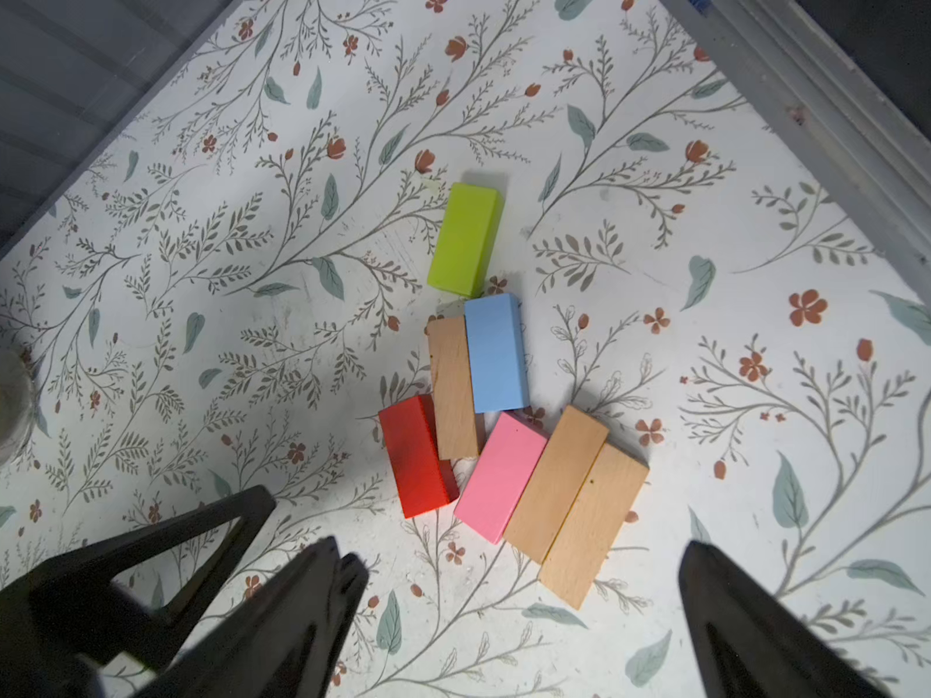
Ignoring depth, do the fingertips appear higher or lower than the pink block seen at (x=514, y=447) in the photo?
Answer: The fingertips are lower in the photo.
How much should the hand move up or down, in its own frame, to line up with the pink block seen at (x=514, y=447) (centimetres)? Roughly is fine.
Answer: Go 5 centimetres down.
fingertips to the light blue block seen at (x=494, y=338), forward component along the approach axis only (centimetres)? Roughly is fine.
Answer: About 13 centimetres along the axis.
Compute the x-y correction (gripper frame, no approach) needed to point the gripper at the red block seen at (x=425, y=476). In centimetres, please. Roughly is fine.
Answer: It's 5 centimetres to the left and 7 centimetres down.
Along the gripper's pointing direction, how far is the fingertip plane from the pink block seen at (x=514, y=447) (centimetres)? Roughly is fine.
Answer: 10 centimetres ahead.
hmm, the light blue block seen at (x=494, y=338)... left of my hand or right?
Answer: Looks like left.
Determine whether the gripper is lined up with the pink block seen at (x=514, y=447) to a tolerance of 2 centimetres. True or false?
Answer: False.
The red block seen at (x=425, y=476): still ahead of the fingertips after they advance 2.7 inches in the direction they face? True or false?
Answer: True.
